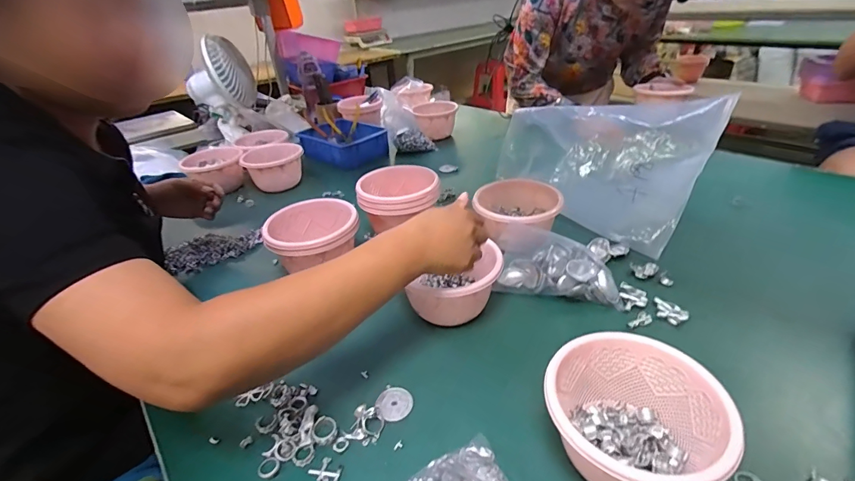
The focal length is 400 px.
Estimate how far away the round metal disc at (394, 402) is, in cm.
46.7
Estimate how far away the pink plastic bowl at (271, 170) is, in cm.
103.7
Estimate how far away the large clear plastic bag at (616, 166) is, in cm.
78.2
